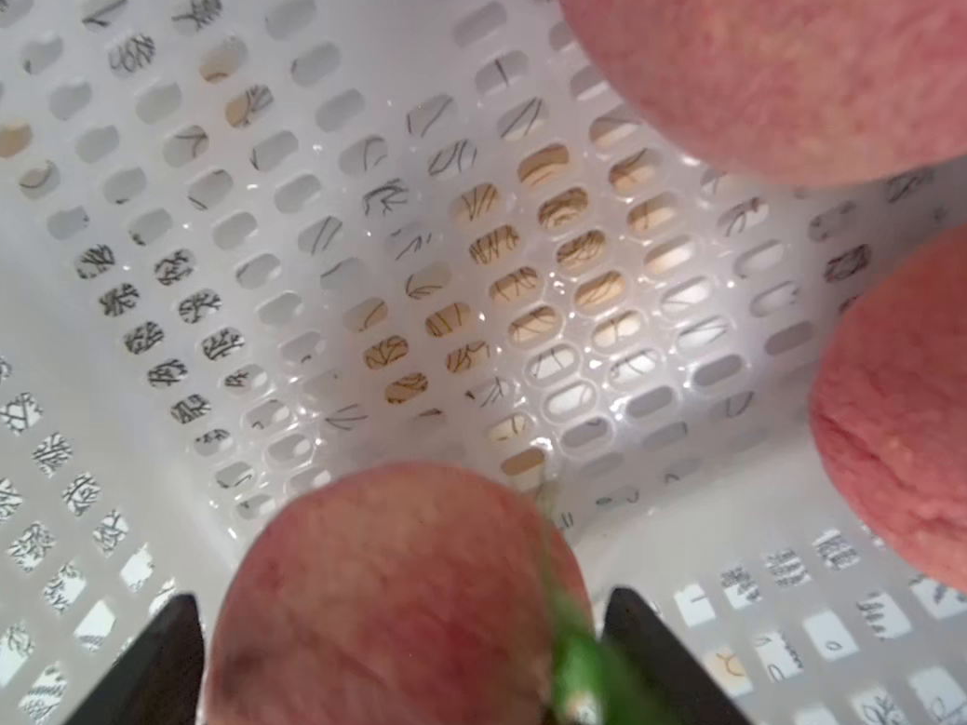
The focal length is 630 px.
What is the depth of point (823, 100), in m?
0.070
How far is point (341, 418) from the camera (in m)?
0.148
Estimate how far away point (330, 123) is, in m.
0.129
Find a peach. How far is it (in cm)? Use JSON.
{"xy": [378, 664], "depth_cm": 8.0}
